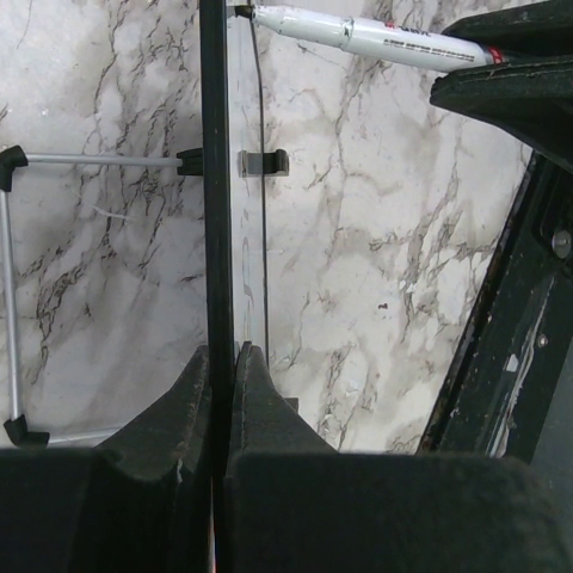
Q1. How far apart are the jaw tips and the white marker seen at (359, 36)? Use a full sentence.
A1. Distance from the claw tips to the white marker seen at (359, 36) is estimated at 10.1 centimetres.

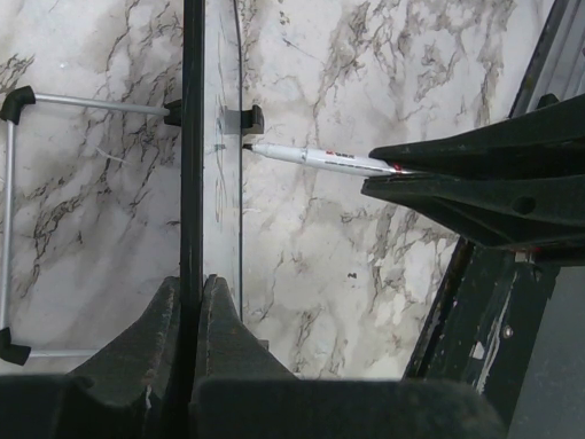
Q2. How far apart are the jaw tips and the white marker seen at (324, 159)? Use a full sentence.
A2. Distance from the claw tips to the white marker seen at (324, 159) is estimated at 13.8 centimetres.

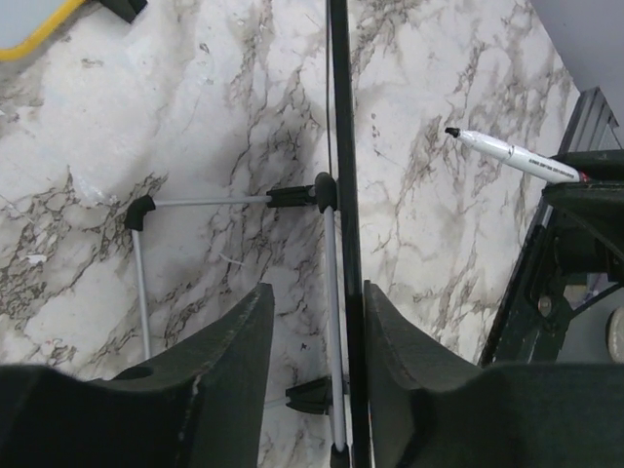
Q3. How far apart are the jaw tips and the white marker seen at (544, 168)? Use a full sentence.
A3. Distance from the claw tips to the white marker seen at (544, 168) is estimated at 12.7 centimetres.

